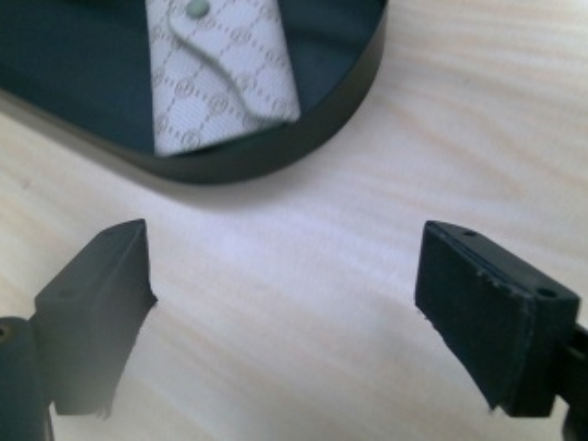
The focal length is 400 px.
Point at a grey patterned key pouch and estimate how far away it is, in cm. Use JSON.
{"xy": [223, 78], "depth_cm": 16.3}
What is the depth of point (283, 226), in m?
0.164
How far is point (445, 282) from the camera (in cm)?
8.8
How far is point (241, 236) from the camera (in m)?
0.168
